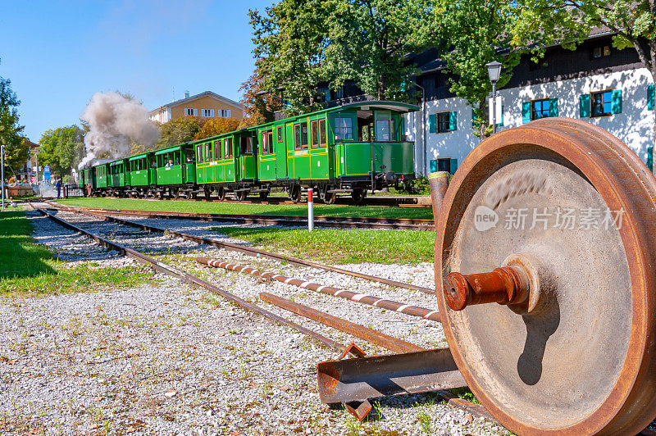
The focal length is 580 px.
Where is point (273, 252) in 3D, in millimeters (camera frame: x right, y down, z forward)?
(-876, 560, 9375)

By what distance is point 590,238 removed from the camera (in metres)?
2.08

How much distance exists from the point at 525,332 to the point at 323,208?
1704cm

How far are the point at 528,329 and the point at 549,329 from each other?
0.13 meters

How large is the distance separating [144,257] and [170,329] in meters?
4.38

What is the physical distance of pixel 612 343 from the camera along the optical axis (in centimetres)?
193

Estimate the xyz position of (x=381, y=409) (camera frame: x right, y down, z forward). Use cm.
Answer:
(28, 98, 299)

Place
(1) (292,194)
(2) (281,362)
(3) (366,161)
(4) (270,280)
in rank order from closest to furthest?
(2) (281,362), (4) (270,280), (3) (366,161), (1) (292,194)

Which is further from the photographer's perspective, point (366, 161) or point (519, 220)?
point (366, 161)

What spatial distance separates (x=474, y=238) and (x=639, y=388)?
114 cm

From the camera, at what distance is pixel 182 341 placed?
4.47m

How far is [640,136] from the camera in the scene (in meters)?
26.0

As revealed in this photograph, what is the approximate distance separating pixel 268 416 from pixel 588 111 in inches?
1134

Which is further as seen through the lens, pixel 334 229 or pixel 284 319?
pixel 334 229

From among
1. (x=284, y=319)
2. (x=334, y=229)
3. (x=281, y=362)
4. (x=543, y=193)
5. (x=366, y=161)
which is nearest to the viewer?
(x=543, y=193)

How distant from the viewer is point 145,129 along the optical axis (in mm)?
67062

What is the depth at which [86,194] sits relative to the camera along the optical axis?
194 feet

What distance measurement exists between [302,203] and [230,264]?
49.3ft

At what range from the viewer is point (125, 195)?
4734 cm

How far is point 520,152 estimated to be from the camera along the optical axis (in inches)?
95.4

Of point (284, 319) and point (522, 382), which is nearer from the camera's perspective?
point (522, 382)

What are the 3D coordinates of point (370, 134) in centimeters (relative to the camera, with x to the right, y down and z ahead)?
(147, -289, 2028)

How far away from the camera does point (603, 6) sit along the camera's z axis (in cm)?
2055
